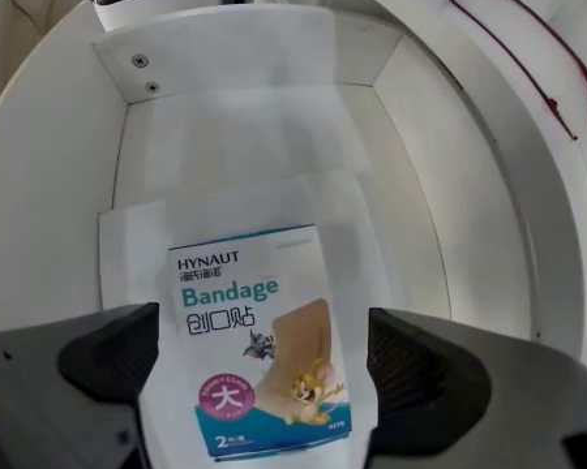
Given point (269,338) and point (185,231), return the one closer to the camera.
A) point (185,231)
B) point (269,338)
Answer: B) point (269,338)
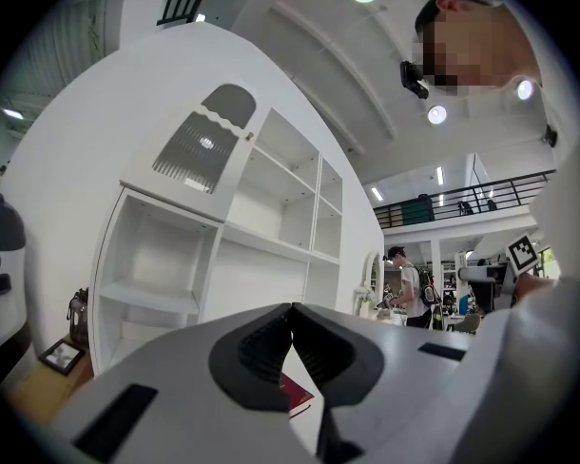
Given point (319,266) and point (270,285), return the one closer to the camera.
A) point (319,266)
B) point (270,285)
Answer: B) point (270,285)
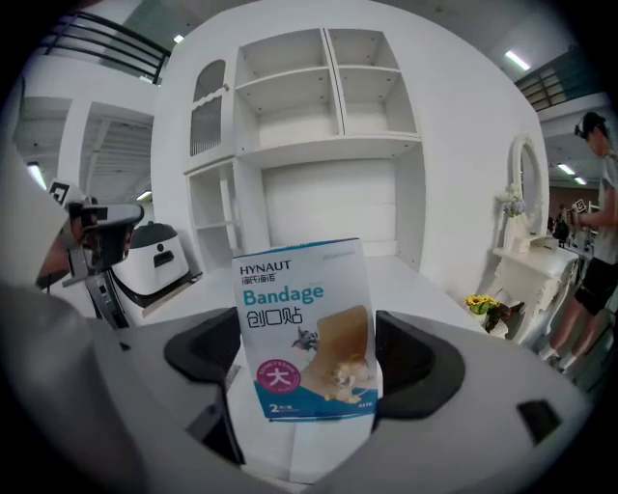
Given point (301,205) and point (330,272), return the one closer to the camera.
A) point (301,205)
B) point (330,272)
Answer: B) point (330,272)
